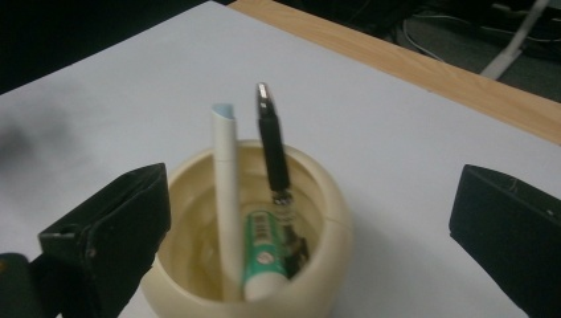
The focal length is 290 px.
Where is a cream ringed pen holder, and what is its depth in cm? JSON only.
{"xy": [326, 227], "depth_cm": 12.4}
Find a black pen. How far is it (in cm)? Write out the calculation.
Position in the image: (297, 255)
Edge pixels: (268, 181), (289, 177)
Span in the image = √((289 − 268)² + (181 − 177)²) = 21 px
Physical span ≈ 1.1 cm
Distance from the camera = focal length × physical span ÷ span in the image = 290 × 1.1 ÷ 21 = 15.2 cm
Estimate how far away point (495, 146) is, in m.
0.270
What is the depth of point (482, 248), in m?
0.076
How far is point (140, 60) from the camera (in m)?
0.396
